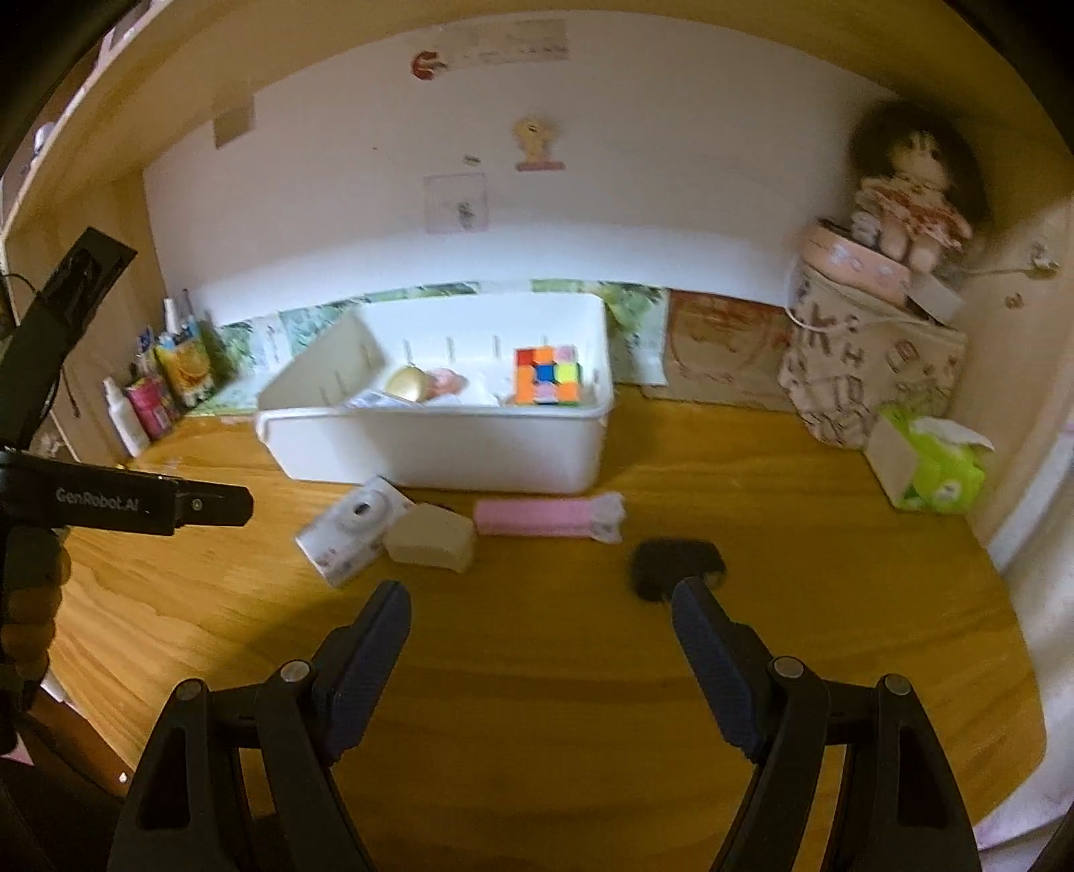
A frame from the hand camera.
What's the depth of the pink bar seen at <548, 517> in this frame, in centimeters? 28.2
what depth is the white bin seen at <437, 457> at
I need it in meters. 0.304
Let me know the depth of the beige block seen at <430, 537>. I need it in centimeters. 26.8
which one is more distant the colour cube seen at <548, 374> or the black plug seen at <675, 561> colour cube
